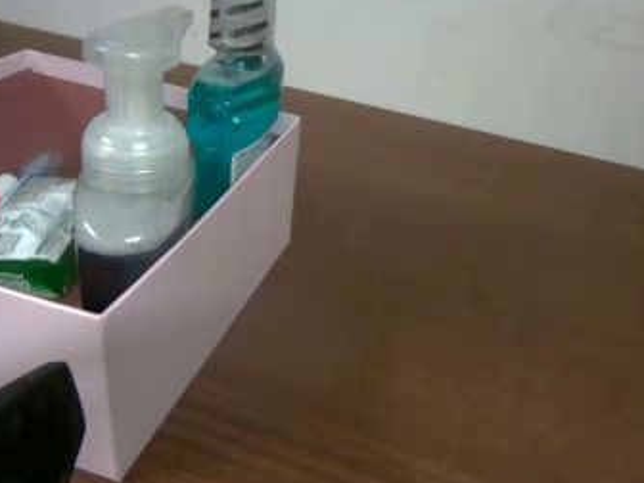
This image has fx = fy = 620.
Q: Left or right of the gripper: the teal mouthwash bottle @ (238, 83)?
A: The answer is left.
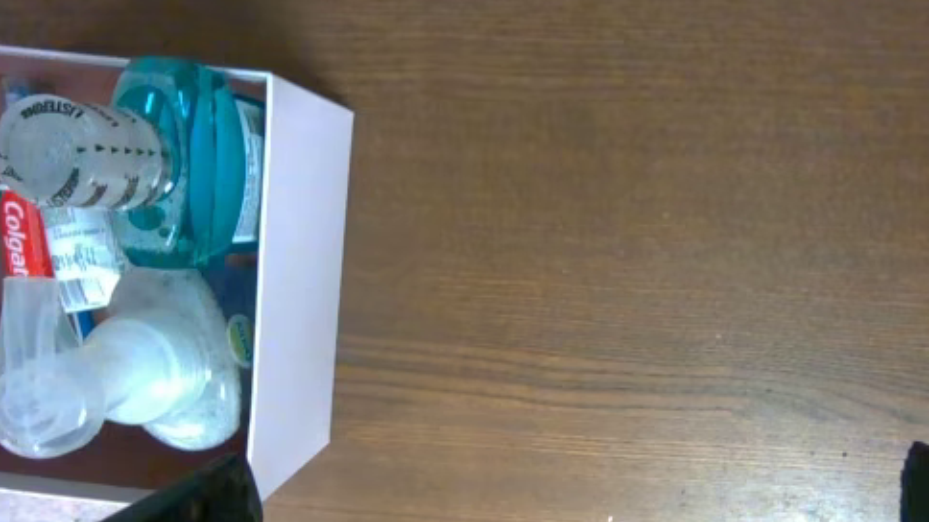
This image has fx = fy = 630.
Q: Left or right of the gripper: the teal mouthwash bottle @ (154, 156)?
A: The answer is left.
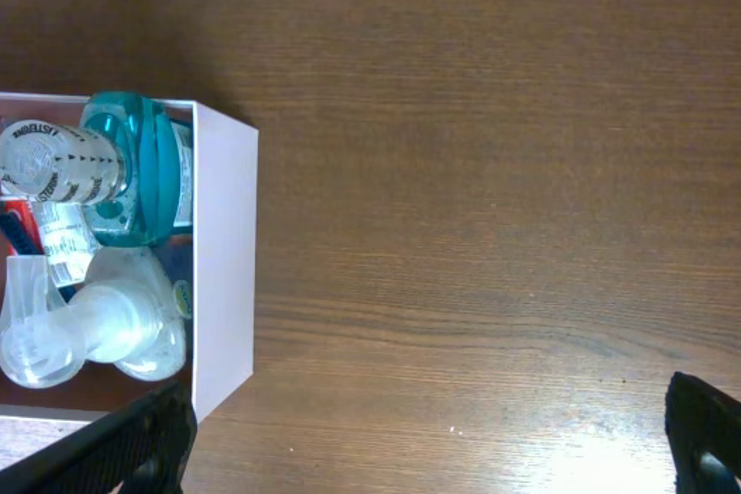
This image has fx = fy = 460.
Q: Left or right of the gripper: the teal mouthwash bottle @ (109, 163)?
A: The answer is left.
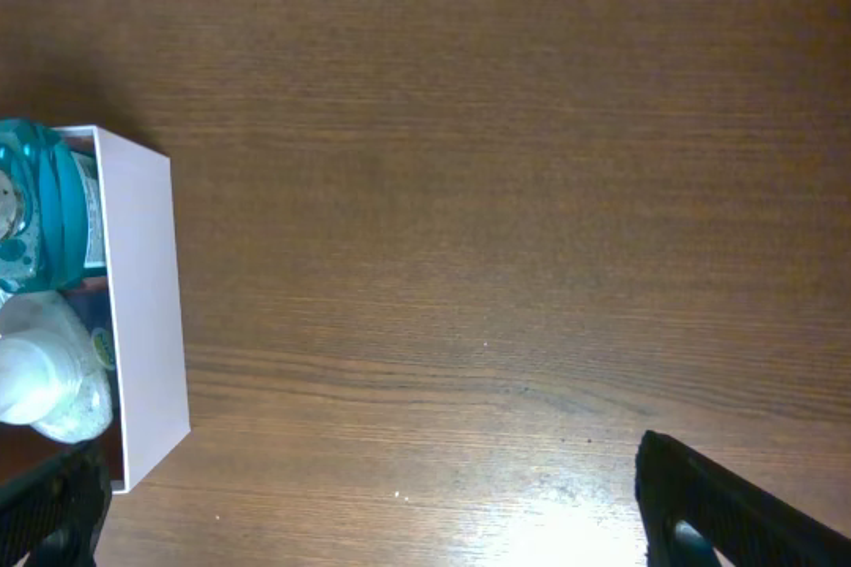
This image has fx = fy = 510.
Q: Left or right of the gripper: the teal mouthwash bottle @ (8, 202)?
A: The answer is left.
